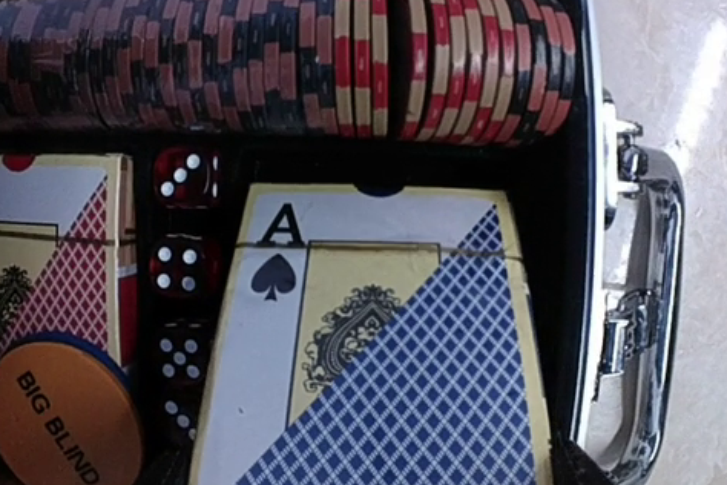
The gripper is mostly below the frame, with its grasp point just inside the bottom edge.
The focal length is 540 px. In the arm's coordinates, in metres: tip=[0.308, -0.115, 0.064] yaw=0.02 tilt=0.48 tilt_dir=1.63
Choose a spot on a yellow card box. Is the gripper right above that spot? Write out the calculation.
Yellow card box: pixel (36, 229)
Going straight down, the gripper lands at: (366, 476)
Error right in the image ≈ -0.087 m
Error up in the image ≈ 0.049 m
Image right, in the arm's axes = (cos(yaw), sin(yaw)) = (cos(0.02), sin(0.02)) = (1.000, 0.020)
Image up, in the arm's axes = (-sin(yaw), cos(yaw)) = (-0.020, 1.000)
Move = error right * image right + error up * image up = -0.087 * (1.000, 0.020) + 0.049 * (-0.020, 1.000) = (-0.088, 0.047) m
New position = tip + move = (0.308, -0.115) + (-0.088, 0.047) = (0.220, -0.068) m
Length of the move = sqrt((-0.088)^2 + 0.047^2) = 0.100 m
Lined up (within 0.02 m)? 0.100 >= 0.02, so no
